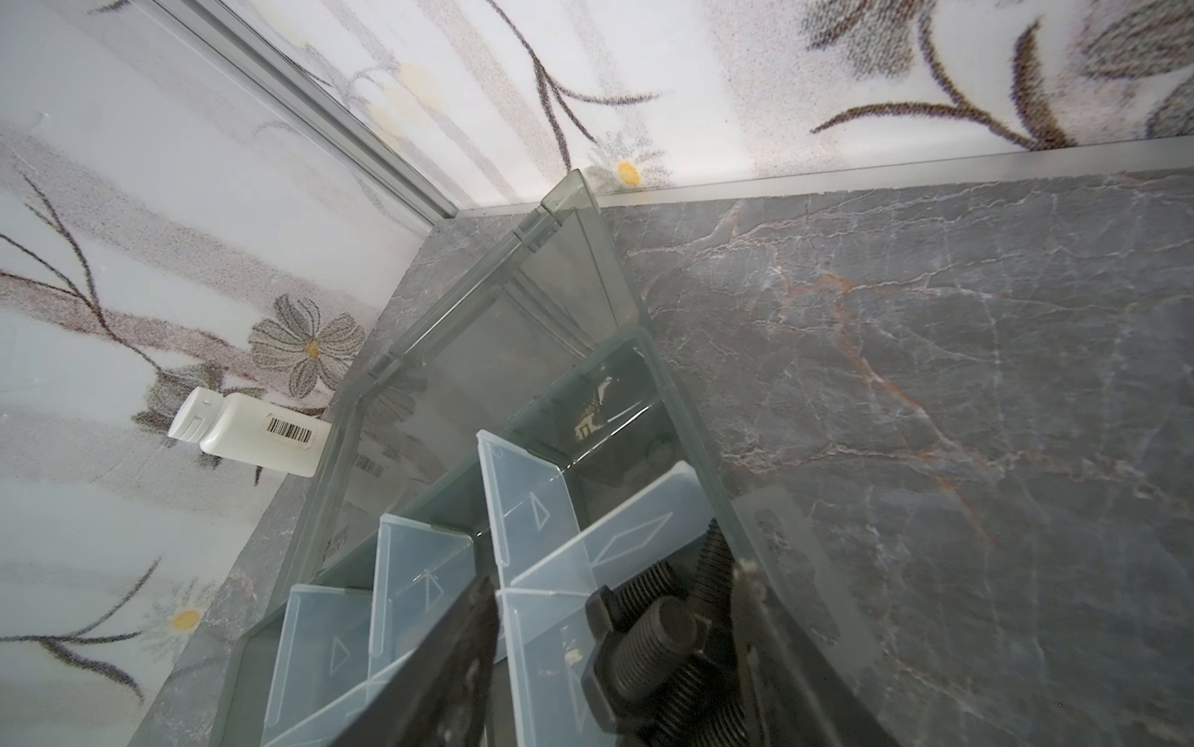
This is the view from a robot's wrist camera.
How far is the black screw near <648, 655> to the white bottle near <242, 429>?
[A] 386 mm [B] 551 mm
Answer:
A
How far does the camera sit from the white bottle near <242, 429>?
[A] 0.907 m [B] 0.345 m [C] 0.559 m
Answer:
B
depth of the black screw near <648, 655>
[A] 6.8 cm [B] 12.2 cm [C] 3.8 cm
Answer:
B
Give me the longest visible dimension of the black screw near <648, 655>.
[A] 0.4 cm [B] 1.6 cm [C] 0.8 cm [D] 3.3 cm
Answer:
D
